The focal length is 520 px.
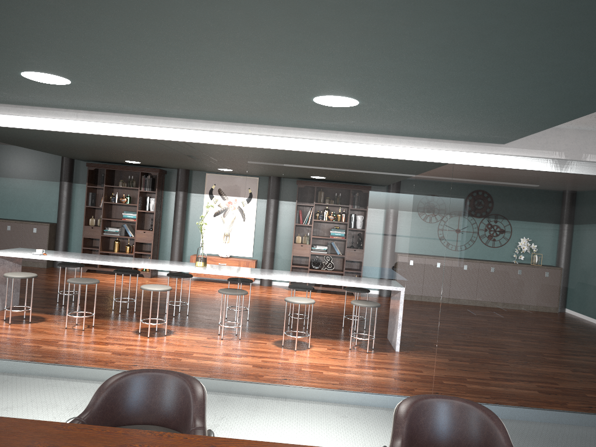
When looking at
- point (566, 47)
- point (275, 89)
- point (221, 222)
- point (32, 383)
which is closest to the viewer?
point (566, 47)

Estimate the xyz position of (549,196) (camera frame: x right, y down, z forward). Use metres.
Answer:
(1.88, -0.20, 3.86)

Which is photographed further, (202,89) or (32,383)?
(32,383)

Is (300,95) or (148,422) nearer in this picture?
(148,422)

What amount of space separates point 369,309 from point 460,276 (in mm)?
723

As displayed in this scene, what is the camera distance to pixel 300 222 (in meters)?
3.91

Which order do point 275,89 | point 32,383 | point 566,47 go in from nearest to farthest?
point 566,47, point 275,89, point 32,383

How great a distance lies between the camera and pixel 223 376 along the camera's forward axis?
4.31 metres

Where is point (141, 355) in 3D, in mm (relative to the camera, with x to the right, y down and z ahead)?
(-1422, 1199, 4696)

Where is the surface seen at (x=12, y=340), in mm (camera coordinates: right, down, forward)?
(-2659, 1092, 4808)

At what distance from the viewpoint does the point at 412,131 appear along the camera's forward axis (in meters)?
3.54

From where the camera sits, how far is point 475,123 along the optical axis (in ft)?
10.1

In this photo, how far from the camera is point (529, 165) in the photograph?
3842 mm

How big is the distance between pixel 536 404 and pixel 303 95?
2.95m

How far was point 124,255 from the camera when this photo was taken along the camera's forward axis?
9.77 m

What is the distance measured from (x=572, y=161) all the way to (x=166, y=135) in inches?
120

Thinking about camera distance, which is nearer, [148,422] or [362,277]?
[148,422]

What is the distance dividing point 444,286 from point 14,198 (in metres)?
8.90

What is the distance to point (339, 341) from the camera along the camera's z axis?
3917 mm

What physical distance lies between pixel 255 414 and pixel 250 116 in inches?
80.4

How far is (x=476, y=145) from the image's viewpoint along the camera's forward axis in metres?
3.77

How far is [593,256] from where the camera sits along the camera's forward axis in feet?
12.7

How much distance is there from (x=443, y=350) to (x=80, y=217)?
26.3ft
